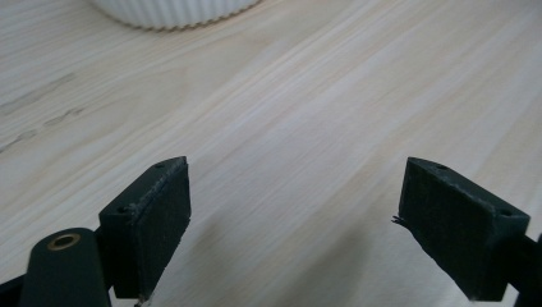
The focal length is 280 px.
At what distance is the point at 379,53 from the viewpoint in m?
0.177

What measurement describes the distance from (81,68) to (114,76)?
0.022m

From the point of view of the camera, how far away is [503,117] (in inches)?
6.08

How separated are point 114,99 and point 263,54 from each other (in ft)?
0.300

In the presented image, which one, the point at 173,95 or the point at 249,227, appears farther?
the point at 173,95

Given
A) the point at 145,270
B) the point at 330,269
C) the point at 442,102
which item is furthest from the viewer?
the point at 442,102

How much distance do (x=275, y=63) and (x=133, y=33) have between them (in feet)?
0.316

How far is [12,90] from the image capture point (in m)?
0.156

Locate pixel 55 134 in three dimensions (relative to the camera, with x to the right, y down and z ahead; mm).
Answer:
(-112, -10, 143)

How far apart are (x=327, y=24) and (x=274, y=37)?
0.130 ft

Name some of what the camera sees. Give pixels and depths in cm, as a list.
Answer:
- basket [173, 13]: 16.6 cm

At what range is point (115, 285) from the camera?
0.065m

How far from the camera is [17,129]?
144mm

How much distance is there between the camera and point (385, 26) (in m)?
0.190

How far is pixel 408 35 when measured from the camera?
7.33 inches

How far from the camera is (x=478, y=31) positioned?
0.191 m

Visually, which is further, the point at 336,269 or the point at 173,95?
the point at 173,95

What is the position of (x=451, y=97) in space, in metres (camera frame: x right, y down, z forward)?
(0.105, -0.032, 0.160)
